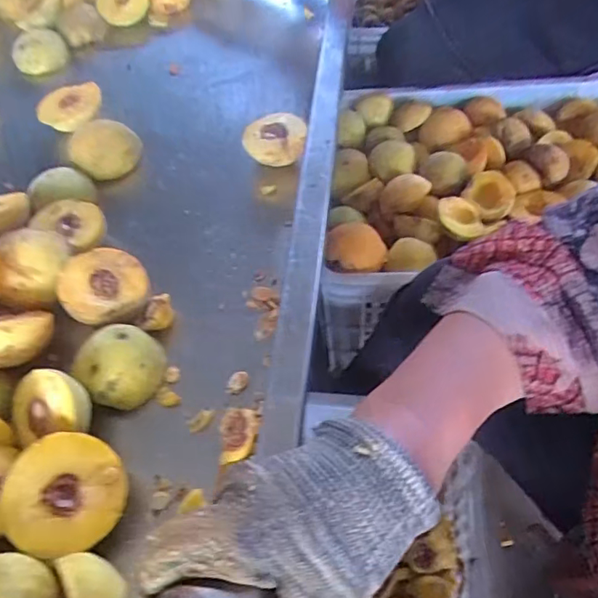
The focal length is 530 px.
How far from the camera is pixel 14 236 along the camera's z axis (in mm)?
431

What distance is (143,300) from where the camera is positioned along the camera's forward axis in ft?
1.407

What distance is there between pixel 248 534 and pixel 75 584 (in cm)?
16.3

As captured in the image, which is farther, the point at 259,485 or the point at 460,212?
the point at 460,212

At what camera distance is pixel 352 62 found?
935mm

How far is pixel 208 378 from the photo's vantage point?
41.3 centimetres

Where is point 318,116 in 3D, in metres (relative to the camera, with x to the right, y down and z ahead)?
(0.019, -0.173, 0.501)

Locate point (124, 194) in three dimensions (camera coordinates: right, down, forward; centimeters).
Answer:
(-17.8, -10.7, 54.0)

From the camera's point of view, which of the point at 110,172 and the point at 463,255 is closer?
the point at 463,255

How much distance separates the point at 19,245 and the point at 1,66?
42.3 cm

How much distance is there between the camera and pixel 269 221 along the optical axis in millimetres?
503

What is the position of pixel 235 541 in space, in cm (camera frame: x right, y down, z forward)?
(-2.2, 8.6, 18.5)

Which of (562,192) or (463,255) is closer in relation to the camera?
(463,255)

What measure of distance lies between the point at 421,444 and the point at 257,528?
3.23 inches

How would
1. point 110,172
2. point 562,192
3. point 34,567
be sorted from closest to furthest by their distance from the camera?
point 34,567 → point 110,172 → point 562,192

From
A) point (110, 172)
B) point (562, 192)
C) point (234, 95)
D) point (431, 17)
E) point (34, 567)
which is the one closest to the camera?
point (34, 567)

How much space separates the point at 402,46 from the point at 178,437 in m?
0.666

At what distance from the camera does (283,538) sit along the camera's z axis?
187 millimetres

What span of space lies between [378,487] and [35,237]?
0.364 m

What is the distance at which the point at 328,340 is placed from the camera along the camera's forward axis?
76.6 centimetres

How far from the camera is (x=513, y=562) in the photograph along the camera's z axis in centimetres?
47.1

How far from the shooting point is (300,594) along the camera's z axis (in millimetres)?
185

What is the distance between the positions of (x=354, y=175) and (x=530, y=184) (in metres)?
0.233
